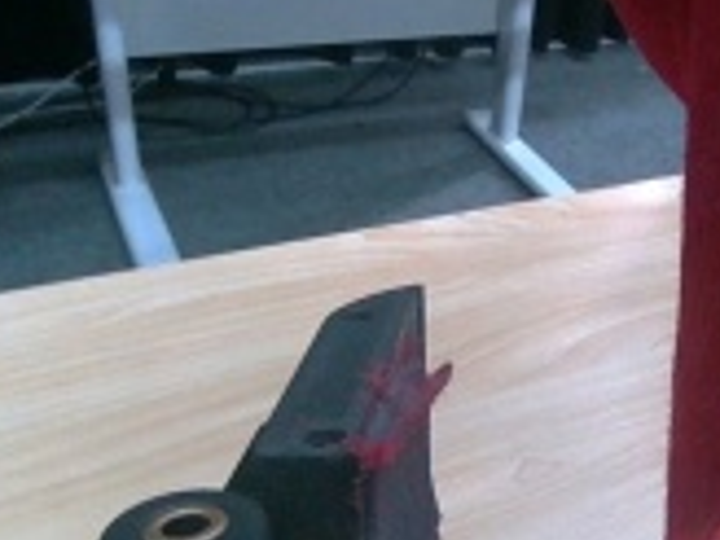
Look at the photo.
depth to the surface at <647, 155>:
80.9 inches
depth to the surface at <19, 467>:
14.3 inches
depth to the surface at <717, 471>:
3.9 inches
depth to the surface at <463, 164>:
77.3 inches
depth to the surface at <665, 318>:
17.8 inches
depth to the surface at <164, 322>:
17.4 inches
